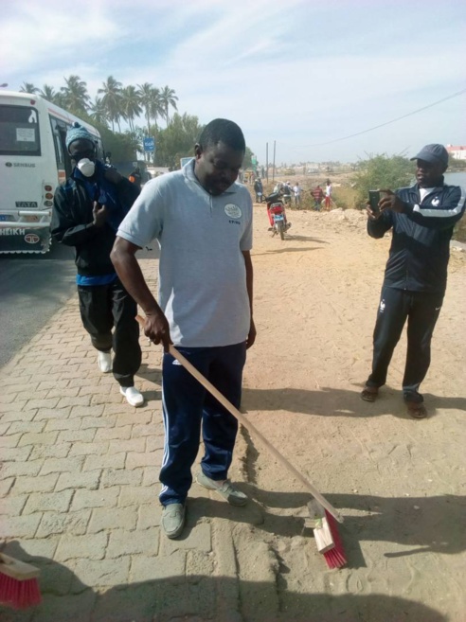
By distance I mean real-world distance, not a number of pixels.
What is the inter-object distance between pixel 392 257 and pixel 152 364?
8.41ft

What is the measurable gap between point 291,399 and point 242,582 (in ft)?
6.44

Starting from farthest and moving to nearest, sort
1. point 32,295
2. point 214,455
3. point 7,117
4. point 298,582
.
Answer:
point 7,117, point 32,295, point 214,455, point 298,582

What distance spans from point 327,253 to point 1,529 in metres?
9.64

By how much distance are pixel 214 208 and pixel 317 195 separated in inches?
889

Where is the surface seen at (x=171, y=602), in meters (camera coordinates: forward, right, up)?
(2.05, -0.28, -1.35)

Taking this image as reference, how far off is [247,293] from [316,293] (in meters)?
5.04

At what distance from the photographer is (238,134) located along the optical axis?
2154 millimetres

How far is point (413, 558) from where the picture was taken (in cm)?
238

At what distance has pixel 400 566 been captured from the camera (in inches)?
91.5

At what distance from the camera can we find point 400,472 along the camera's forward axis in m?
3.04

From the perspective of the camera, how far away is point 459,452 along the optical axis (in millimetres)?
3258

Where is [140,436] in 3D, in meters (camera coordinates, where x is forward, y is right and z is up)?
(3.29, -0.69, -0.94)

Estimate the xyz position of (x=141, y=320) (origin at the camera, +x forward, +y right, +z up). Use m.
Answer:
(2.55, -0.53, -0.05)

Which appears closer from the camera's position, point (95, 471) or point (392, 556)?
point (392, 556)

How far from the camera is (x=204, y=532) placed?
8.07ft

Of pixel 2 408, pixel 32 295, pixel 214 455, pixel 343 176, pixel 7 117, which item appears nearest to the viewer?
pixel 214 455

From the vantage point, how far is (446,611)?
2.10 meters

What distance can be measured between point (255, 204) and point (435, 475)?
76.7 ft

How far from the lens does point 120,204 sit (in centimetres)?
351

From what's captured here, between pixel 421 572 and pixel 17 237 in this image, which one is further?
pixel 17 237

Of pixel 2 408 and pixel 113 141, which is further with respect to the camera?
pixel 113 141

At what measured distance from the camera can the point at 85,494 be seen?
8.86 ft
